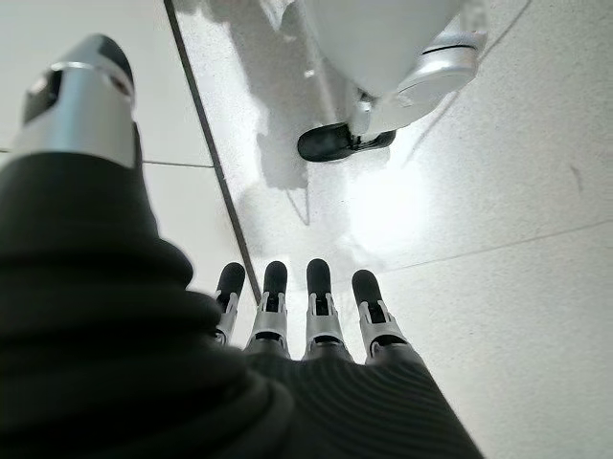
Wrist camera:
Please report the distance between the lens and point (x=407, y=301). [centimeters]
59.0 centimeters

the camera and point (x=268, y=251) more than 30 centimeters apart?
yes

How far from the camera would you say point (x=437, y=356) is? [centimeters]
59.0 centimeters

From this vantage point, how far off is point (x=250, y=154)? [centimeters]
60.7 centimeters

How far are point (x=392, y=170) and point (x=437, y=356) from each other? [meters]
0.366 meters

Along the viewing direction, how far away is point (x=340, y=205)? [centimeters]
59.2 centimeters

